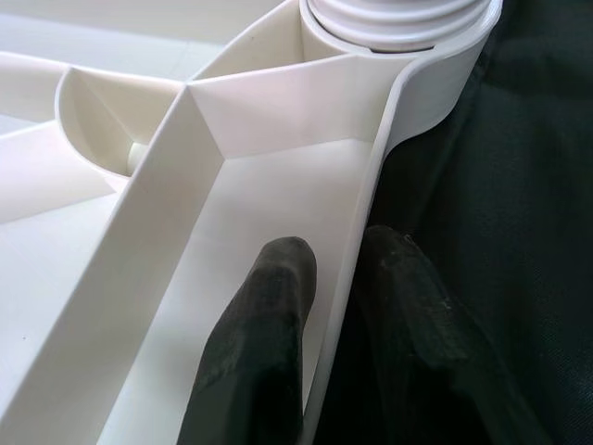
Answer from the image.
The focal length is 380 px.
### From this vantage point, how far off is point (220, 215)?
Approximately 0.138 metres.

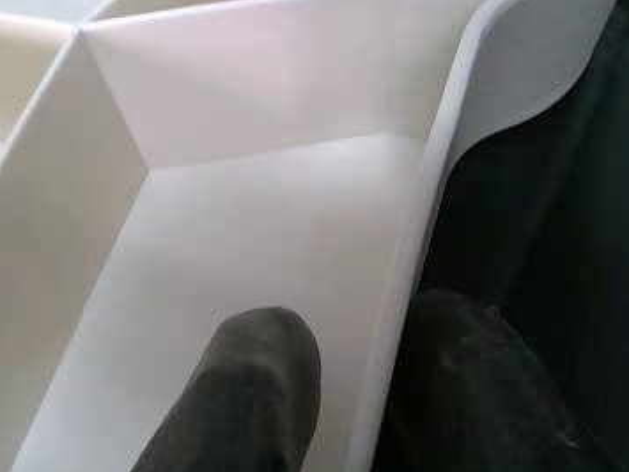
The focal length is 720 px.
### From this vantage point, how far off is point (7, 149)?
Approximately 0.121 metres.

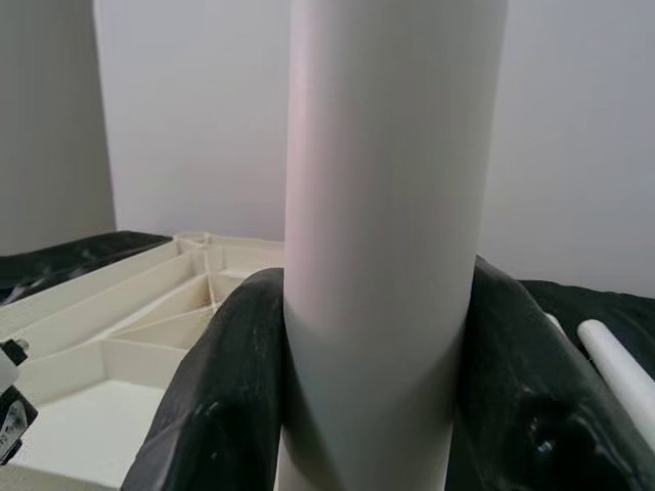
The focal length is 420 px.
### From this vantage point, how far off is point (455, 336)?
Approximately 0.068 metres.

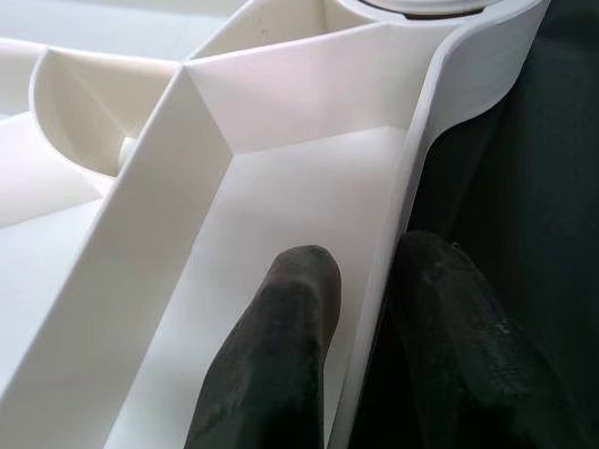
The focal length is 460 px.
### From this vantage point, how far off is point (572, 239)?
Approximately 0.115 metres.

